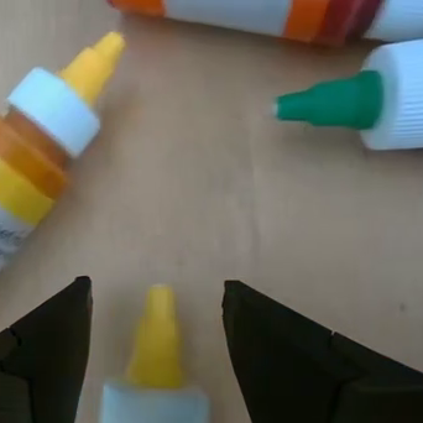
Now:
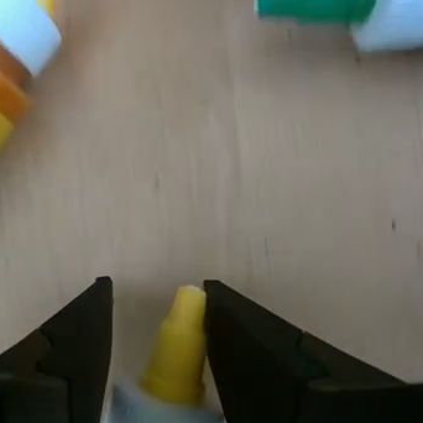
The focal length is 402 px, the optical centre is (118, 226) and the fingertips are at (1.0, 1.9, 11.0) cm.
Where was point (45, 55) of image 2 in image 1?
[84, 140]
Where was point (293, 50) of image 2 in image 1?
[308, 144]
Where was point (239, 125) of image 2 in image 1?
[257, 206]
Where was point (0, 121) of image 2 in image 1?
[43, 199]
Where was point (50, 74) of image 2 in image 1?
[88, 155]
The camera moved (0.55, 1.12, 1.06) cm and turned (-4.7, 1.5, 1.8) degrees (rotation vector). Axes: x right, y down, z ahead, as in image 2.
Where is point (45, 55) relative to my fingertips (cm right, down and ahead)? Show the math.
Same point in image 1: (84, 140)
Lens distortion: small
Corrected for the turn = (84, 140) rotated by (4.7, -1.5, -1.8) degrees = (69, 106)
Parallax in y = 106 − 55 = 51 px
Pixels from centre = 106 − 226 = -120 px
Depth = (focal length × move down − pixels from centre × move ahead) / parallax = (402 × 1.12 − (-120) × 1.06) / 51 = (450.24 − (-127.2)) / 51 = 577.44 / 51 = 11.3 cm
Right of the camera = (x − centre x) × depth / focal length = (45 − 118) × 11.3 / 402 = -2.1 cm
Down from the camera = (y − centre y) × depth / focal length = (55 − 226) × 11.3 / 402 = -4.8 cm
From the fingertips = (right, down, depth) − fingertips = (-2.1, -4.8, 11.3) − (1.0, 1.9, 11.0) = (-3.1, -6.7, 0.3) cm
If I closed now, would that point be between the fingertips? no
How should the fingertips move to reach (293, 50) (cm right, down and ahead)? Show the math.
Same point in image 1: (308, 144)
Lens distortion: small
Corrected for the turn = (308, 144) rotated by (4.7, -1.5, -1.8) degrees = (296, 104)
Parallax in y = 104 − 50 = 54 px
Pixels from centre = 104 − 226 = -122 px
Depth = (focal length × move down − pixels from centre × move ahead) / parallax = (402 × 1.12 − (-122) × 1.06) / 54 = (450.24 − (-129.32)) / 54 = 579.56 / 54 = 10.7 cm
Right of the camera = (x − centre x) × depth / focal length = (293 − 118) × 10.7 / 402 = 4.7 cm
Down from the camera = (y − centre y) × depth / focal length = (50 − 226) × 10.7 / 402 = -4.7 cm
From the fingertips = (right, down, depth) − fingertips = (4.7, -4.7, 10.7) − (1.0, 1.9, 11.0) = (3.7, -6.6, -0.3) cm
If I closed now, would that point be between the fingertips? no
